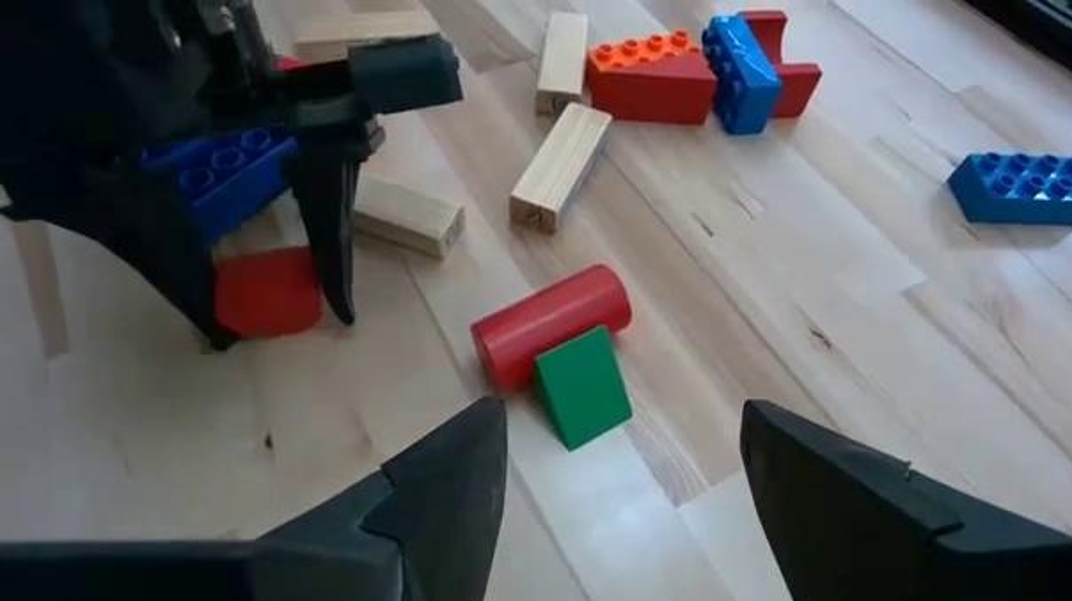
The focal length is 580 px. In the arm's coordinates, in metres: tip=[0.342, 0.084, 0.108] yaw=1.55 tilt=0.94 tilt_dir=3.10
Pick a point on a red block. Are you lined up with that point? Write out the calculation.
Red block: at (267, 291)
Where the gripper would land if it went straight down: (599, 551)
Gap right in the picture ≈ -0.132 m
Gap up in the picture ≈ 0.089 m
Picture right, in the arm's axes = (cos(yaw), sin(yaw)) = (cos(1.55), sin(1.55)) = (0.021, 1.000)
Picture up, in the arm's axes = (-sin(yaw), cos(yaw)) = (-1.000, 0.021)
Move = gap right · picture right + gap up · picture up = -0.132 · (0.021, 1.000) + 0.089 · (-1.000, 0.021) = (-0.092, -0.130) m
Goal = tip + move = (0.342, 0.084) + (-0.092, -0.130) = (0.250, -0.046) m
Distance to move = √((-0.092)² + (-0.130)²) = 0.159 m
Lined up (within 0.02 m)? 0.159 ≥ 0.02, so no
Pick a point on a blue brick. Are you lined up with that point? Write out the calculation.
Blue brick: at (1016, 188)
Where the gripper would land if it went straight down: (599, 551)
Gap right in the picture ≈ 0.216 m
Gap up in the picture ≈ 0.177 m
Picture right, in the arm's axes = (cos(yaw), sin(yaw)) = (cos(1.55), sin(1.55)) = (0.021, 1.000)
Picture up, in the arm's axes = (-sin(yaw), cos(yaw)) = (-1.000, 0.021)
Move = gap right · picture right + gap up · picture up = 0.216 · (0.021, 1.000) + 0.177 · (-1.000, 0.021) = (-0.172, 0.220) m
Goal = tip + move = (0.342, 0.084) + (-0.172, 0.220) = (0.170, 0.304) m
Distance to move = √((-0.172)² + 0.220²) = 0.279 m
Lined up (within 0.02 m)? 0.279 ≥ 0.02, so no
